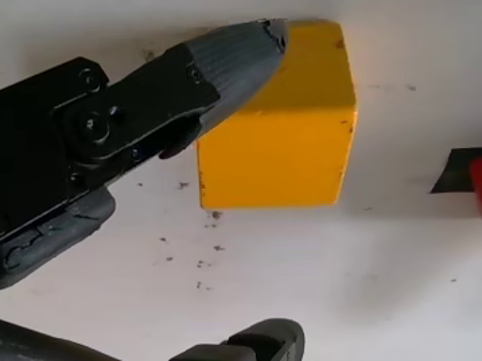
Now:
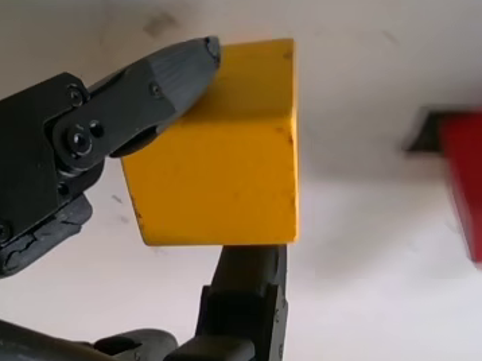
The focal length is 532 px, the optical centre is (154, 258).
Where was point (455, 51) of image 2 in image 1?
[476, 97]
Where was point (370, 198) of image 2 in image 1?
[405, 234]
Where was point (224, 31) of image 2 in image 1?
hidden
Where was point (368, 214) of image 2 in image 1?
[403, 250]
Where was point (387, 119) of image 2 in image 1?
[415, 159]
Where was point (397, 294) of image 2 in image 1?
[438, 328]
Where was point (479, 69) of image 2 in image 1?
out of view
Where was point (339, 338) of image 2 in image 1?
out of view
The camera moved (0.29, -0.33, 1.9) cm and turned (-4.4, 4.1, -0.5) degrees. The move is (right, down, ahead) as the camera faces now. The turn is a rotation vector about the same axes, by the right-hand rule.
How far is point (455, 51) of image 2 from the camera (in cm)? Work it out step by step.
Match in image 1: (476, 97)
Lens distortion: small
Without the rotation = (476, 97) rotated by (4.4, -4.1, 0.5) degrees = (435, 61)
Parallax in x = 435 - 455 = -20 px
Pixels from centre = 435 - 154 = 281 px
Depth = (focal length * move right - pixels from centre * move ahead) / parallax = (532 * 0.29 - 281 * 1.9) / (-20) = (154.28 - 533.9) / (-20) = -379.62 / (-20) = 19.0 cm
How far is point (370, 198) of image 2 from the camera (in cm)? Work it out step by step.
Match in image 1: (405, 234)
Lens distortion: small
Without the rotation = (405, 234) rotated by (4.4, -4.1, 0.5) degrees = (362, 196)
Parallax in x = 362 - 370 = -8 px, too small to triangulate
Depth by eye ≈ 26.8 cm
